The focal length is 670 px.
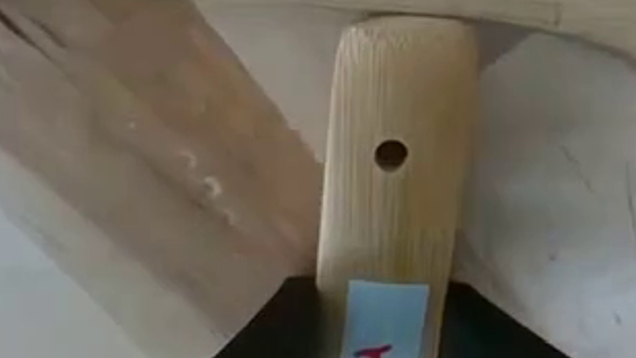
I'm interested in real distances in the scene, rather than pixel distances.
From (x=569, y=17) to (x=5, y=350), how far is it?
0.10m

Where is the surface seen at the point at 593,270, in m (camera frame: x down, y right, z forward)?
(0.016, 0.047, 0.113)

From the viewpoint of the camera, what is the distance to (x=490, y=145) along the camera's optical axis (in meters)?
0.10

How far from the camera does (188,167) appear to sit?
0.10 metres

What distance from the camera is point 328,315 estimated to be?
0.10 metres

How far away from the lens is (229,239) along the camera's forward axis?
0.349 ft

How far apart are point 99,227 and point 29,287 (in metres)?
0.02

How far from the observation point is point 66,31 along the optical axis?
93 mm

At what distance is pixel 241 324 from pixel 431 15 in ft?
0.19

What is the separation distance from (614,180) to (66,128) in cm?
8.6

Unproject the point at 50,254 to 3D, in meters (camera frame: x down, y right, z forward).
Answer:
(0.012, -0.042, 0.105)

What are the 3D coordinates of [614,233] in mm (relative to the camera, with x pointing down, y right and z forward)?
(9, 50, 111)

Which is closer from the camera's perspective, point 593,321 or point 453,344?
point 453,344

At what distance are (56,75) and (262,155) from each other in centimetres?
3.1

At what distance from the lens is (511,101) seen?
0.333ft

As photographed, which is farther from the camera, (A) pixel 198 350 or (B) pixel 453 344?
(A) pixel 198 350

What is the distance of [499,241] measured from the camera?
0.360 feet

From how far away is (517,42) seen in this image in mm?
98

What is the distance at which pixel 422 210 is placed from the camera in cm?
9.7

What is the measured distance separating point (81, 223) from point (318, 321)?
0.131ft
